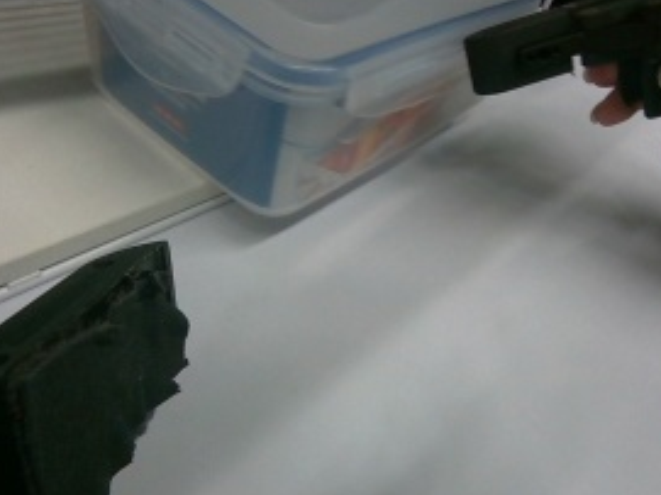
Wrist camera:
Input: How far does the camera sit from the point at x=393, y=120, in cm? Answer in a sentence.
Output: Seen from the camera, the point at x=393, y=120 lies at a depth of 22.2 cm.
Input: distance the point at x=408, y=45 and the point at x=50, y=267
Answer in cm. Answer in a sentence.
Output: A straight line from the point at x=408, y=45 to the point at x=50, y=267 would be 14.2 cm long.
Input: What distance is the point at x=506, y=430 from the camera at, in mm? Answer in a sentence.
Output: The estimated depth of the point at x=506, y=430 from the camera is 177 mm.
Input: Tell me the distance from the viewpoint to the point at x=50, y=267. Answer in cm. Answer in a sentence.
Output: The point at x=50, y=267 is at a depth of 18.3 cm.
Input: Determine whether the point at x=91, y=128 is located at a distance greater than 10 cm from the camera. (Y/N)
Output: Y.
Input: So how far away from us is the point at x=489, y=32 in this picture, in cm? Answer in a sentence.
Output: The estimated depth of the point at x=489, y=32 from the camera is 19.9 cm.
